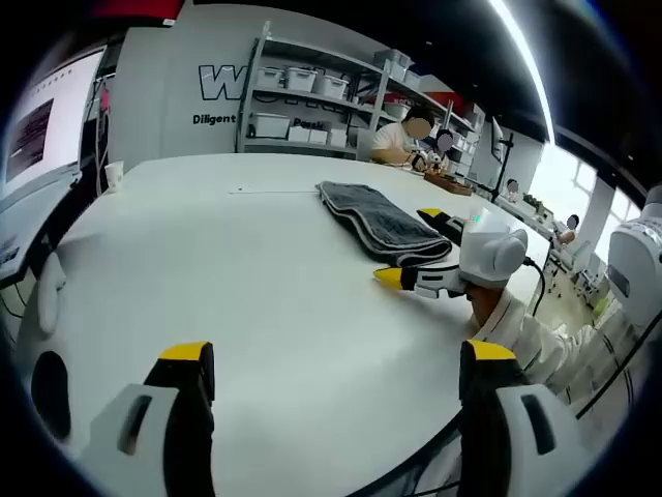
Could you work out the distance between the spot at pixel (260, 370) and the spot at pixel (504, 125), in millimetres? About 7321mm.
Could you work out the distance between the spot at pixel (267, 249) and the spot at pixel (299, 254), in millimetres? About 50mm.
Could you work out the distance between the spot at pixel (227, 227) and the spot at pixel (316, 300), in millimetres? About 218mm.
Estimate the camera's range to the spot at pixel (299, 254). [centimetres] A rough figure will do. About 33cm.
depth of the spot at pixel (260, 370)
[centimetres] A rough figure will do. About 17cm.
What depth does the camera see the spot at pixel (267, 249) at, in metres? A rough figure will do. About 0.32m.
